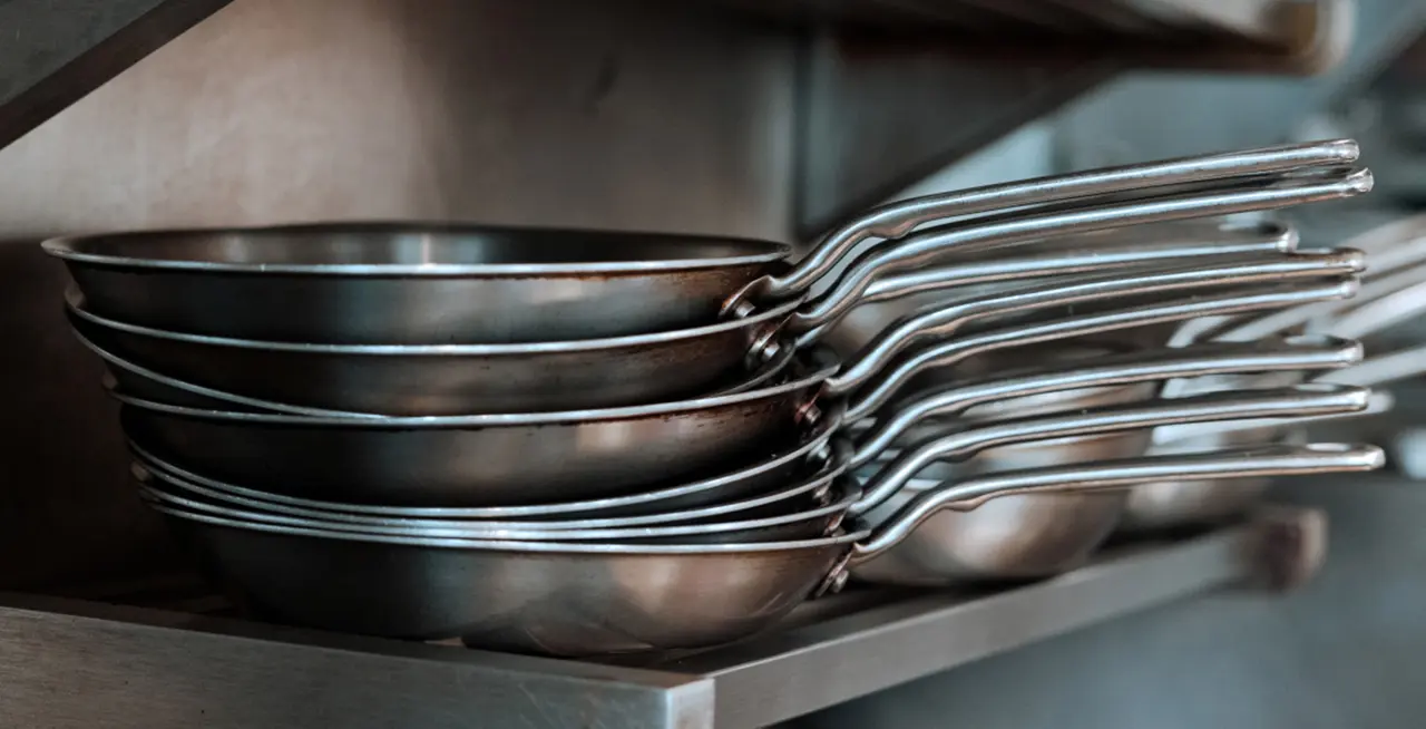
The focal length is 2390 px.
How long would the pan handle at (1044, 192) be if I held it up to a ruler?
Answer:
23.0 centimetres
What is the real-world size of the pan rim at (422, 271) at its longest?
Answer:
26.4 centimetres
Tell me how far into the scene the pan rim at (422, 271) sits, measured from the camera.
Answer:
82.0 centimetres
